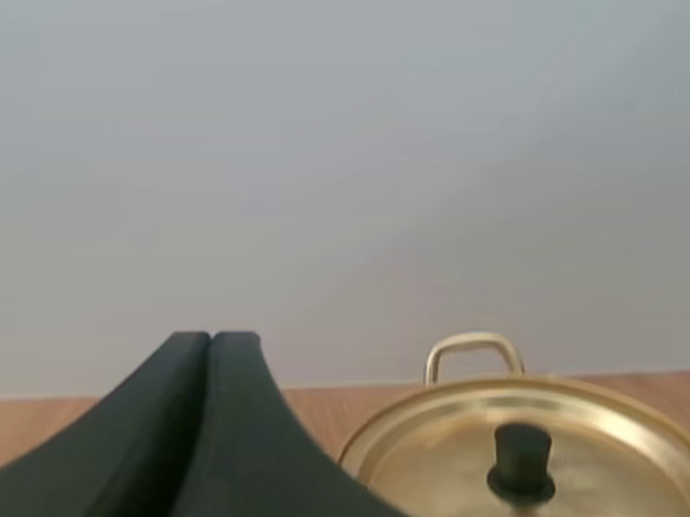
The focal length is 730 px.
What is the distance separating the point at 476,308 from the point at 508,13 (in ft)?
0.66

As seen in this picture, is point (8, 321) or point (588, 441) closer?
point (588, 441)

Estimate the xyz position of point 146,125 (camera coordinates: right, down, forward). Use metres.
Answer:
(-0.129, -0.086, 0.459)

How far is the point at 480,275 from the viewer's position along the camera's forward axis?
0.51 meters

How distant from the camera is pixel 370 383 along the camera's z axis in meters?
0.54

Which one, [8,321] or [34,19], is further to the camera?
[8,321]

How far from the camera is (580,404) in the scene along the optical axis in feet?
1.24

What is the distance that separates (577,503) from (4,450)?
36.7cm

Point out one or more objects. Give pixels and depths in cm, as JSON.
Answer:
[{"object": "pot", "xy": [556, 512], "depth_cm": 30.5}]

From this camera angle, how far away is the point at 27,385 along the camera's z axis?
1.773 ft

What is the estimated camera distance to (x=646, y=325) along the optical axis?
52.3 cm

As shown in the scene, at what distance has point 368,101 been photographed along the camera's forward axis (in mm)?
456

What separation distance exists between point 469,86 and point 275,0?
0.13 m

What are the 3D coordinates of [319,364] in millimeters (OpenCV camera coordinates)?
(-19, 75, 534)

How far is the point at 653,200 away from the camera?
48.6 cm

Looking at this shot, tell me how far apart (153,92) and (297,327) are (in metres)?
0.19

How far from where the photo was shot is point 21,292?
1.667 ft

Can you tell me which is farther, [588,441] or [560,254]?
[560,254]
